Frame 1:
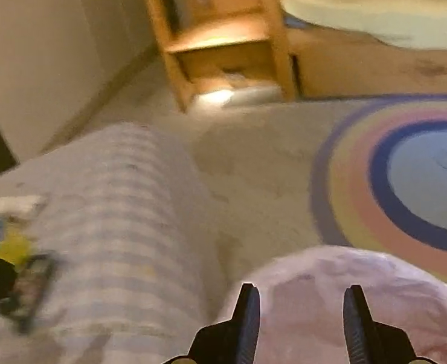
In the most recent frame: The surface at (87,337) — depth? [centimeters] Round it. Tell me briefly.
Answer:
Roughly 25 cm from the viewpoint.
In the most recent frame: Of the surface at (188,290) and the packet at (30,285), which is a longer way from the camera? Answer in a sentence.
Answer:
The surface at (188,290) is the more distant one.
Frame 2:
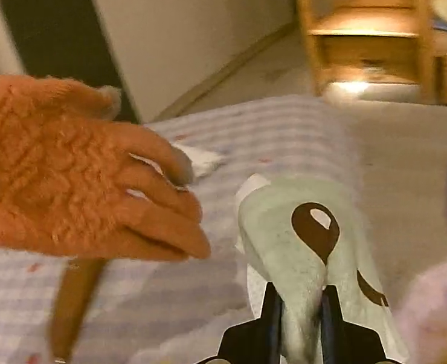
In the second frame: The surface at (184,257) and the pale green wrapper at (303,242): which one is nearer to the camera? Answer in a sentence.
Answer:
It looks like the pale green wrapper at (303,242) is nearer.
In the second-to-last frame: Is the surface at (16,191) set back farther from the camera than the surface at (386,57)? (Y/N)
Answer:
N
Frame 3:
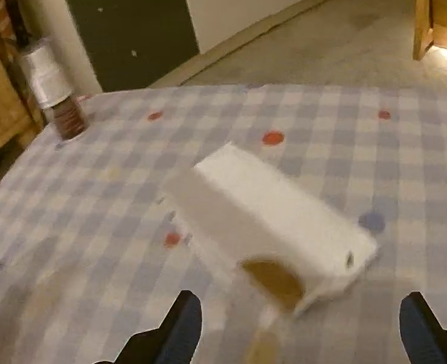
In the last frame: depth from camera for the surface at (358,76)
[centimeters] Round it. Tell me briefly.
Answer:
107 cm.
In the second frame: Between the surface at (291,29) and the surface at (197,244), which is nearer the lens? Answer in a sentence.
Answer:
The surface at (197,244) sits closer.
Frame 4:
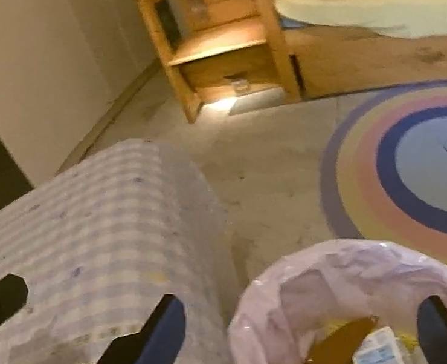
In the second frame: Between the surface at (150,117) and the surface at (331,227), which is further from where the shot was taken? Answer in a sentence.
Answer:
The surface at (150,117) is further.
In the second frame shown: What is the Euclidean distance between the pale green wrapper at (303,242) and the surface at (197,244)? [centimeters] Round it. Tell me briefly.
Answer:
About 7 cm, straight-line.
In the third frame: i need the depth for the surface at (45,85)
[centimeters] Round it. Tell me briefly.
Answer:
Looks like 29 cm.
